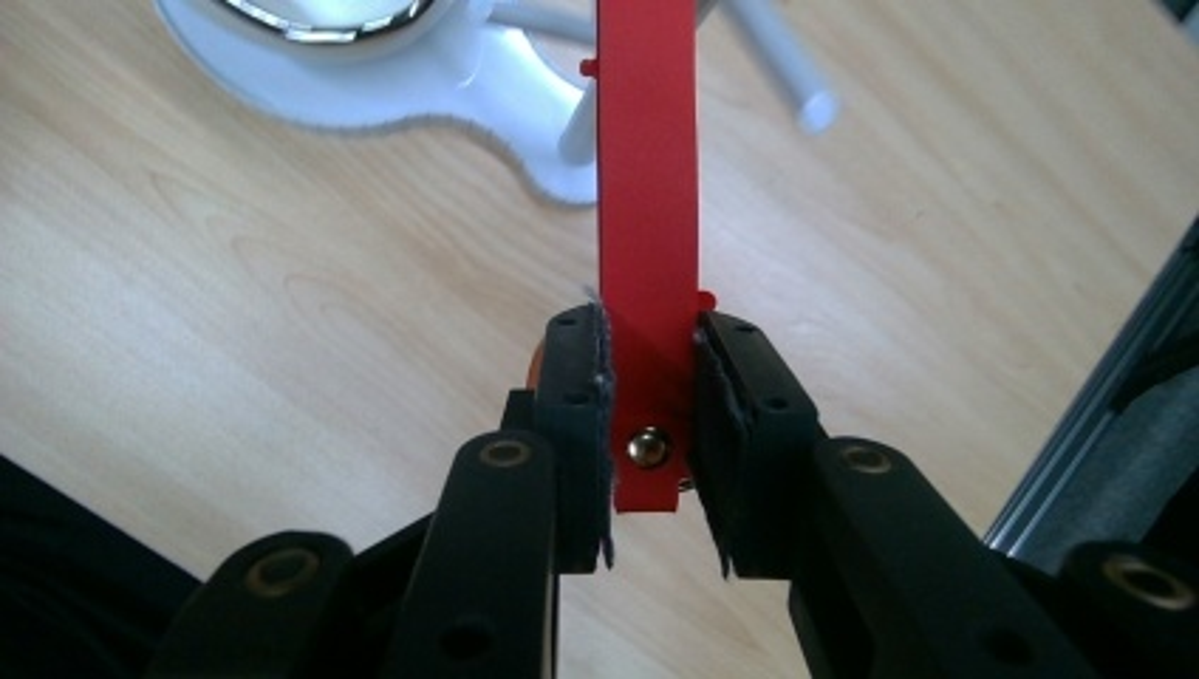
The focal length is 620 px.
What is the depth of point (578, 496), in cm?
7.2
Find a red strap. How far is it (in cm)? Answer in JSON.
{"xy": [651, 338], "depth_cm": 9.2}
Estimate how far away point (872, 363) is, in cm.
35.5
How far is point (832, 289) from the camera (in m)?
0.35
